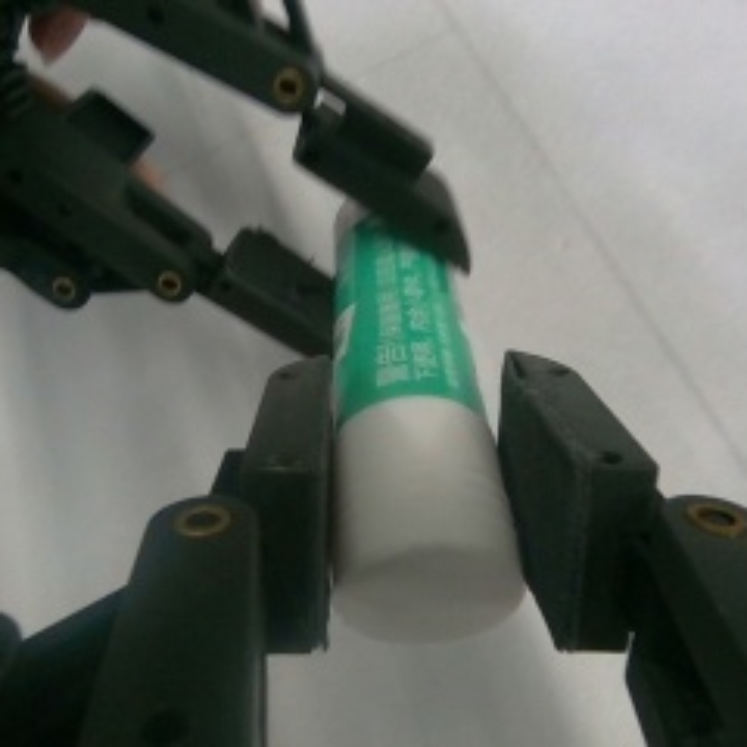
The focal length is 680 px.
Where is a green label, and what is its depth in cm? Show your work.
Pixel: (399, 343)
Opposite edges: (337, 321), (455, 313)
Apparent size = √((455 − 337)² + (321 − 313)²) = 118 px
True size ≈ 1.8 cm
Distance = focal length × true size / apparent size = 680 × 1.8 / 118 = 10.4 cm
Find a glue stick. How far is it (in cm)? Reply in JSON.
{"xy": [427, 577], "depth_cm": 7.9}
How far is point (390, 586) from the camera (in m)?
0.078
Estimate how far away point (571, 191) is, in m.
0.194
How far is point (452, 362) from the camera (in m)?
0.094
